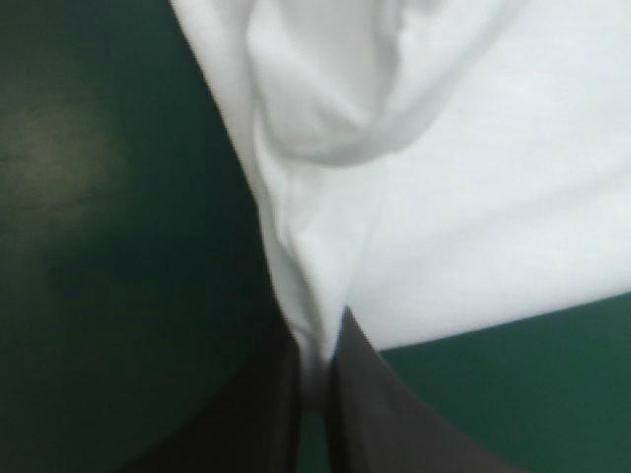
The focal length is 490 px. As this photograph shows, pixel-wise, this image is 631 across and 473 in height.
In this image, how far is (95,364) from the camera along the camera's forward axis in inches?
4.71

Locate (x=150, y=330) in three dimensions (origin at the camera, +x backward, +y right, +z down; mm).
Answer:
(-118, -39, 29)

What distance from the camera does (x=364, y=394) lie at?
7.8cm

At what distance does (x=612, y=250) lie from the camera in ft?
0.411

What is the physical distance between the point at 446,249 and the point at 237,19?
0.235 feet

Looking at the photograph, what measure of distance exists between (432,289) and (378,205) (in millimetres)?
25

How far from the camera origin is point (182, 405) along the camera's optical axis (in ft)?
0.413

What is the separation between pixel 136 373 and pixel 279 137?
0.068m

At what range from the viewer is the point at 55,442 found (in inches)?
4.95

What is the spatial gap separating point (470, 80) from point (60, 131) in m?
0.092

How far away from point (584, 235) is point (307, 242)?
0.071 metres

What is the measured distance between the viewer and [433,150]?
118 mm

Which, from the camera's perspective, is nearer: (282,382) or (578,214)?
(282,382)

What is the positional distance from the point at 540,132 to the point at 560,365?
0.207 feet

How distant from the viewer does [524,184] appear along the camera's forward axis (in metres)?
0.120

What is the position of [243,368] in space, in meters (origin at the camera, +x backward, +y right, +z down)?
(-0.087, -0.012, 0.028)

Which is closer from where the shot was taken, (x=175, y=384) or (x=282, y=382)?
(x=282, y=382)

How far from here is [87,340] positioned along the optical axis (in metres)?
0.118

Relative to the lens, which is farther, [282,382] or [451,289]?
[451,289]

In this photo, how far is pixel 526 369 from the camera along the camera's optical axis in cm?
13.2

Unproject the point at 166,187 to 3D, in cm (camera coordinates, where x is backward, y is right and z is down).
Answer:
(-10.8, -3.2, -0.5)
